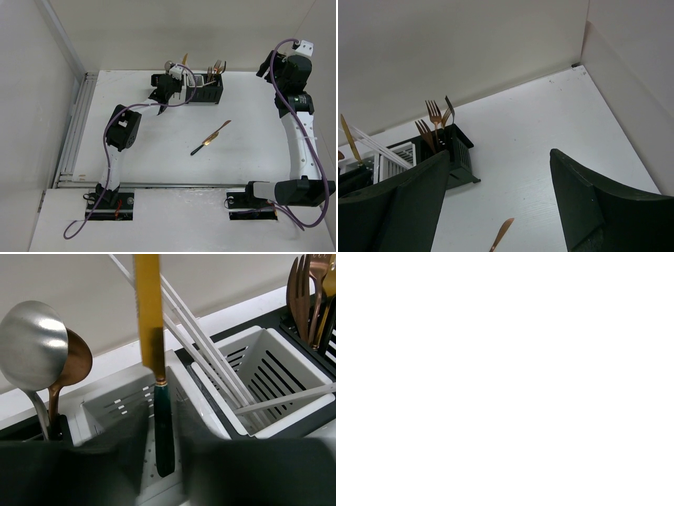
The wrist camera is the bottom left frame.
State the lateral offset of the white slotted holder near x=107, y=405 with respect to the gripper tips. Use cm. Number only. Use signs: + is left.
4.5
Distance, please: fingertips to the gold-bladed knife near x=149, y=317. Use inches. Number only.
2.5
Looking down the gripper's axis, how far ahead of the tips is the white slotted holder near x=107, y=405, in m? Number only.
0.011
